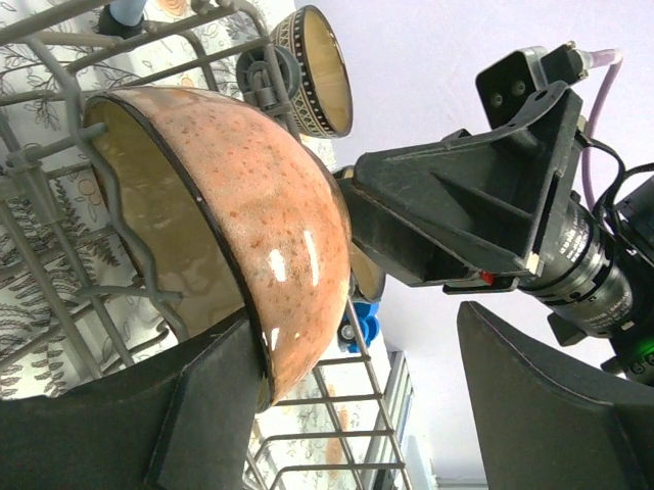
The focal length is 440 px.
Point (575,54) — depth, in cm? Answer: About 23.6 centimetres.
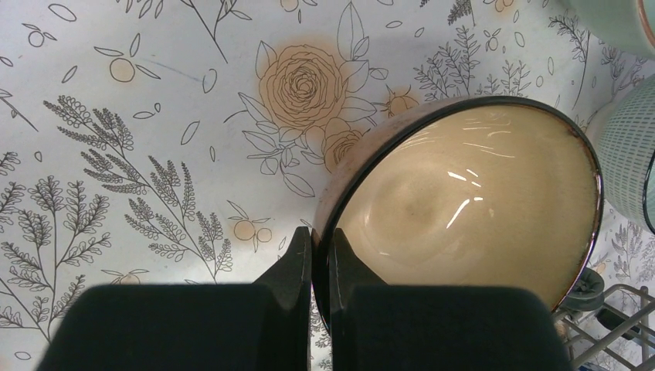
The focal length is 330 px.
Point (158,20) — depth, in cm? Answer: About 13.3 centimetres.
